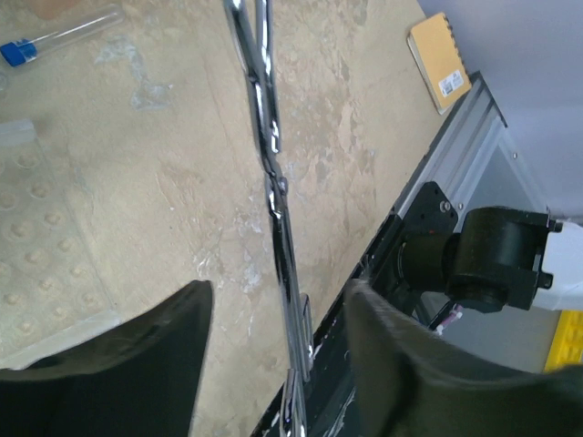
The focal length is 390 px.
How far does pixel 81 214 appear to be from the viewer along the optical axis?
0.877 feet

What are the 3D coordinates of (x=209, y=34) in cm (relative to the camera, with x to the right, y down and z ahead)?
(-6.8, -15.4, 32.8)

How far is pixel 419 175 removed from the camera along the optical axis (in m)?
0.468

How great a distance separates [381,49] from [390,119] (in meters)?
0.080

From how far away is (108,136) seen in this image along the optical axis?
0.918 feet

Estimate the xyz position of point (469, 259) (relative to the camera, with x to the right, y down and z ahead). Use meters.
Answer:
(0.152, 0.035, 0.329)

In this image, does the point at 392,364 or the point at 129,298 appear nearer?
the point at 392,364

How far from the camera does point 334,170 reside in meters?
0.397

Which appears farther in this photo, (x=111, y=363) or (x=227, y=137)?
(x=227, y=137)

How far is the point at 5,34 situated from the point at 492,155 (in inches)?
21.99

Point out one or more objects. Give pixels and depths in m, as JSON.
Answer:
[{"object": "blue-capped tube", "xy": [62, 34], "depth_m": 0.266}, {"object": "small yellow notebook", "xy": [439, 59], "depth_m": 0.488}]

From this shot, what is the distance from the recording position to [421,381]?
6.1 cm

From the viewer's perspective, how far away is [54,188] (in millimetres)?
259

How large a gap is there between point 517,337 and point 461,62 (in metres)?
0.408

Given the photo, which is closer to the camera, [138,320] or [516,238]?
[138,320]

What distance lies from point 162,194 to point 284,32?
0.644 ft

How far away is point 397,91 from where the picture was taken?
457mm

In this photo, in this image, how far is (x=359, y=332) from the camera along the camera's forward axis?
0.115m
